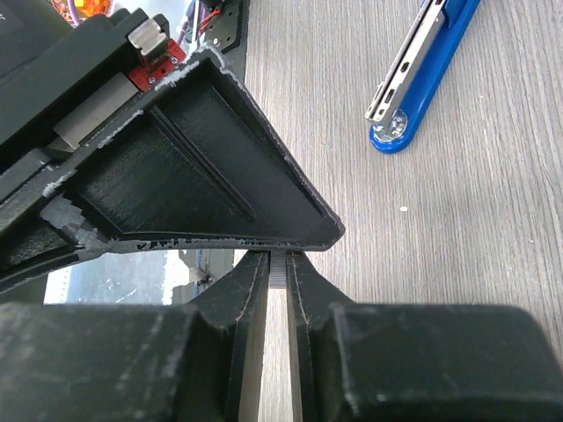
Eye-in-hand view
<question>Between point (517, 109) and point (207, 129), which is nearer the lens?
A. point (517, 109)
B. point (207, 129)</question>
<answer>B</answer>
